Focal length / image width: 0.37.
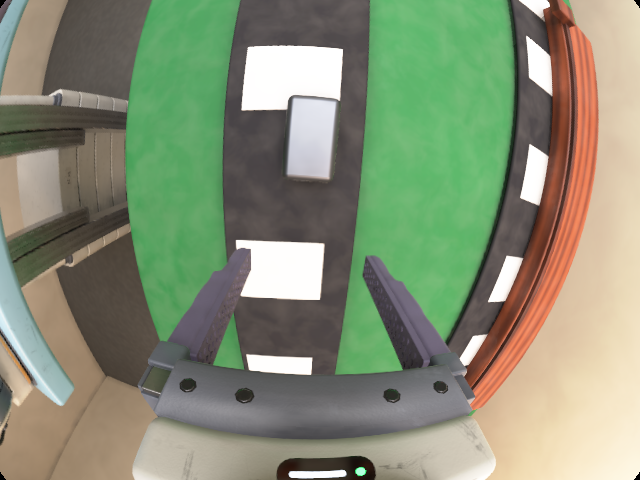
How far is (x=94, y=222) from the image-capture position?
0.43m

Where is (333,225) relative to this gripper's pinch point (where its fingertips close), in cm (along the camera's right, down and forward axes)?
(2.6, -3.5, 14.5)

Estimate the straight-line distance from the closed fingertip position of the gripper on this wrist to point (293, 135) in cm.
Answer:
15.1

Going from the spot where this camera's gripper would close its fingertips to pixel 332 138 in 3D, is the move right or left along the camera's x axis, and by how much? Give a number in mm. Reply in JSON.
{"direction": "right", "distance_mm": 22}

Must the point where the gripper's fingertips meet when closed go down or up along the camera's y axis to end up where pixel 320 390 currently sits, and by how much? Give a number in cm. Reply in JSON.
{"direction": "down", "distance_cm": 2.2}

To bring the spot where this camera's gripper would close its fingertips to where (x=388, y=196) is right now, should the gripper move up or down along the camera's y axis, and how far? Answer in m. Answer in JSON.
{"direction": "up", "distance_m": 0.077}

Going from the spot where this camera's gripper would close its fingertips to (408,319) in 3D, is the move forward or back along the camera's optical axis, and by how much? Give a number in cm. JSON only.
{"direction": "back", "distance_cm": 6.8}

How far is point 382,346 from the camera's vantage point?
16.42 inches

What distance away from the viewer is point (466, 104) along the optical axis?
274 millimetres

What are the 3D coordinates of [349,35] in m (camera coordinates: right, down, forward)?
(0.038, -0.263, 0.225)

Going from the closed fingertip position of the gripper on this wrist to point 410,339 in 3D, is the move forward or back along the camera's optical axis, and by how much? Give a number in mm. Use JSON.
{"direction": "back", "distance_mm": 80}

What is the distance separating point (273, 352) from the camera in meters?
0.39

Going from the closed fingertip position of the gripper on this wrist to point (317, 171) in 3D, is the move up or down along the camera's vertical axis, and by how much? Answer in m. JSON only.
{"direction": "up", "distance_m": 0.092}

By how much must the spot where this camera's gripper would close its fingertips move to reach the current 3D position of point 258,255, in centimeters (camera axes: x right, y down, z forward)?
(-7.6, 0.5, 15.0)

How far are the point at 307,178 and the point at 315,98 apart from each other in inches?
3.61

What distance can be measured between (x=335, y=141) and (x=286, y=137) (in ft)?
0.18

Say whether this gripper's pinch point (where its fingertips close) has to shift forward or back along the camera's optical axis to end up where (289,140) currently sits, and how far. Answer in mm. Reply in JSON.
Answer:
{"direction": "forward", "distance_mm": 76}

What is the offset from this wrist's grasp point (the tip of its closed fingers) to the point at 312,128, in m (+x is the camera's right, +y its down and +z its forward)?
(0.000, -0.137, 0.072)

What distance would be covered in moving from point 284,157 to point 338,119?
0.242ft

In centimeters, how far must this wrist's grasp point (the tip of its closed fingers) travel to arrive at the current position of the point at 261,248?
16.3
